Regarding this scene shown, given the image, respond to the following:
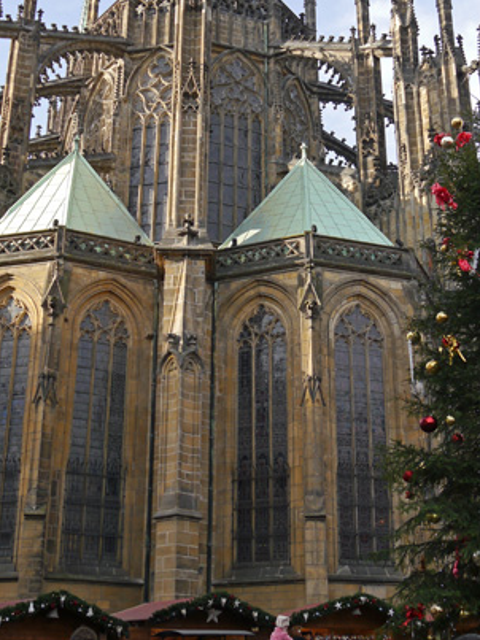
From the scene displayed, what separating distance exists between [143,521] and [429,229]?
1152 cm

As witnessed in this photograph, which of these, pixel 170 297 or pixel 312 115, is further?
pixel 312 115

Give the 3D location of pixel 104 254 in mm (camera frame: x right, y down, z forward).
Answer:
(-3589, -1723, 26176)

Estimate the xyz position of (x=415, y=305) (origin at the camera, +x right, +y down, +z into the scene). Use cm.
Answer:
(452, -38, 2573)

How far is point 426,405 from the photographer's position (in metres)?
13.6

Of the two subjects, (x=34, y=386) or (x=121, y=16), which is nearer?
(x=34, y=386)

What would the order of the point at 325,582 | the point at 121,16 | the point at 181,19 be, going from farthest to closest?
the point at 121,16 → the point at 181,19 → the point at 325,582

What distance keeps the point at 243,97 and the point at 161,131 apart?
3243 mm

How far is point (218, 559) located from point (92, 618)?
6.82m

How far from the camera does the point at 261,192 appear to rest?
3301 centimetres

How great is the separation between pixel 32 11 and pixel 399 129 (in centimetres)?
1364

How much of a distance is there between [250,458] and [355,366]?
3611 mm

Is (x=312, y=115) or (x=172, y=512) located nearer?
(x=172, y=512)

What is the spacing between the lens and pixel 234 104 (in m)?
33.8

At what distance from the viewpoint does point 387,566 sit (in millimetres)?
24167

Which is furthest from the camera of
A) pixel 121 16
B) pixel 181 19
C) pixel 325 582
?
pixel 121 16

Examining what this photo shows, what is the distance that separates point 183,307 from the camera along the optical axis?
2484 cm

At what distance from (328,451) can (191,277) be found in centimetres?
555

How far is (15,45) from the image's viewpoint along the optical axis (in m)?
32.6

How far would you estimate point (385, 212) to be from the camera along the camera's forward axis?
32.6 m

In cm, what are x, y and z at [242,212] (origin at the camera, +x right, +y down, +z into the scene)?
(8, -355, 3251)

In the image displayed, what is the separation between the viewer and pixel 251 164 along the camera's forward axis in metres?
33.3

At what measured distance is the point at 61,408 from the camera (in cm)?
2439
